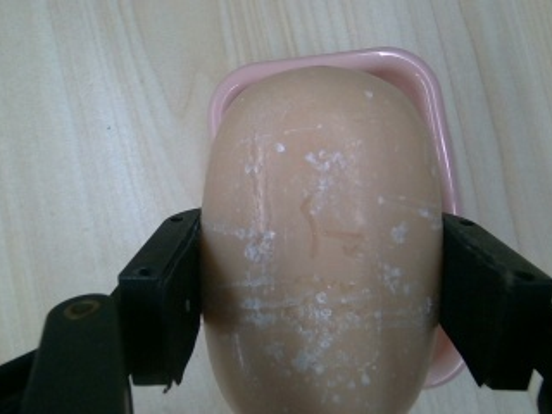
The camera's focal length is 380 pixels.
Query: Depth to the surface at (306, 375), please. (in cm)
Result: 6.8 cm
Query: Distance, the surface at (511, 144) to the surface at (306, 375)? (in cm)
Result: 15.1 cm
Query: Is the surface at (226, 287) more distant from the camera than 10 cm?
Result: no
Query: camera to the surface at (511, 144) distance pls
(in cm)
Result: 16.5 cm
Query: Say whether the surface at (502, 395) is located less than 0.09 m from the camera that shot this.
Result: no
